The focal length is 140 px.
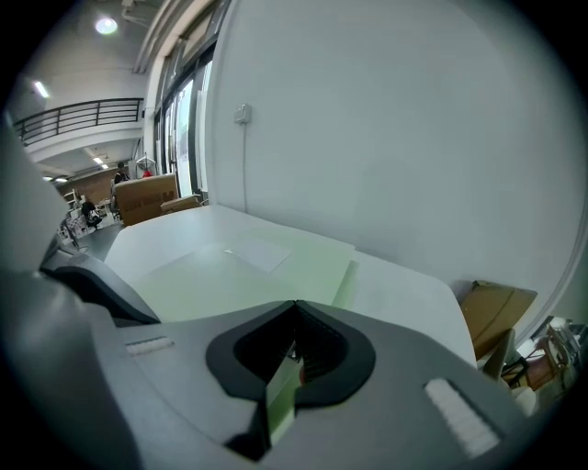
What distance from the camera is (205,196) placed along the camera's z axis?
62.83 inches

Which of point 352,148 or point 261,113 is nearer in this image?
point 352,148

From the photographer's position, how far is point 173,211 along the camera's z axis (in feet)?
2.468

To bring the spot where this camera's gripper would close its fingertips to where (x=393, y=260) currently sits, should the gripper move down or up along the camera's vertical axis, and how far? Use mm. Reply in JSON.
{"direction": "down", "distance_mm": 48}

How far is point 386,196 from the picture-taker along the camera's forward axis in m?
0.394

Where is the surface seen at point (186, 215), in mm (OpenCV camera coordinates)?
(-582, -92, 636)

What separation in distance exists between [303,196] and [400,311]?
18.71 inches

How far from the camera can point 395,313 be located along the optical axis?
192mm

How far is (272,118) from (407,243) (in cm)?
71.3

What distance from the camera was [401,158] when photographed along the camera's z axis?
0.333m

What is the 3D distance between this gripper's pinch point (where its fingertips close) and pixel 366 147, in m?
0.482

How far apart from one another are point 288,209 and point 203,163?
60.10 inches

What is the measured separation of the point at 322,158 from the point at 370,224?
0.943ft

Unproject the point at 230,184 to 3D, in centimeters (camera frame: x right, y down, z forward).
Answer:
(-37.5, -27.9, 73.7)

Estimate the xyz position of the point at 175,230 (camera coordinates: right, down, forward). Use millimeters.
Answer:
(-481, -6, 461)

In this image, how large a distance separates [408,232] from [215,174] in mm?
1031

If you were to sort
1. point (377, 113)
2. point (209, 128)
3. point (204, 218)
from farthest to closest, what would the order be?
1. point (209, 128)
2. point (204, 218)
3. point (377, 113)

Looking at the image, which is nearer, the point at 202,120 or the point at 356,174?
the point at 356,174

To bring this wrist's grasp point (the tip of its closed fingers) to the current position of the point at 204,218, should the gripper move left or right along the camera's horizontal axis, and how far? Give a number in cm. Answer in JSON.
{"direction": "left", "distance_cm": 43.4}

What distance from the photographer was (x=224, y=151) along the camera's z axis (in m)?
0.679

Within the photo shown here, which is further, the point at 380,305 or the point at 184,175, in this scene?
the point at 184,175

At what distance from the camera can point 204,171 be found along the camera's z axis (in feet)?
4.720

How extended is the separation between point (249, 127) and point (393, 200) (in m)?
0.690

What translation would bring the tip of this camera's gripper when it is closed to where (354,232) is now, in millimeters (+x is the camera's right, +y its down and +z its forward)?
(222, -52, 379)

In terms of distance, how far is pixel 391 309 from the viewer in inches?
7.88

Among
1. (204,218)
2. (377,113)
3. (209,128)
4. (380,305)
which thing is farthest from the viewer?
(209,128)

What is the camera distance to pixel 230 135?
2.050 ft
